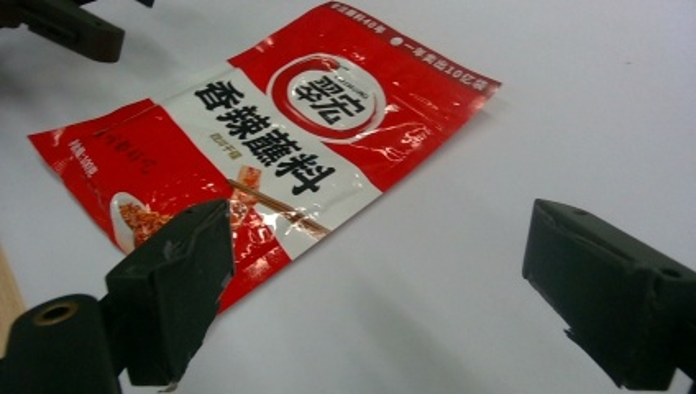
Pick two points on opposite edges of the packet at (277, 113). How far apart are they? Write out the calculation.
Actual size ≈ 21.6 cm
Opposite edges: (110, 236), (391, 30)
Apparent size = √((391 − 110)² + (236 − 30)²) = 348 px
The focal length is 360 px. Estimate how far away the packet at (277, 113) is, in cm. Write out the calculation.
Depth = focal length × actual size / apparent size = 360 × 21.6 / 348 = 22.3 cm
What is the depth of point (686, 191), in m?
0.192
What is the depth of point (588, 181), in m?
0.197
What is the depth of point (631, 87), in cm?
23.8
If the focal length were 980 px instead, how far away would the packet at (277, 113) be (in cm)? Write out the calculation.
Depth = focal length × actual size / apparent size = 980 × 21.6 / 348 = 60.8 cm
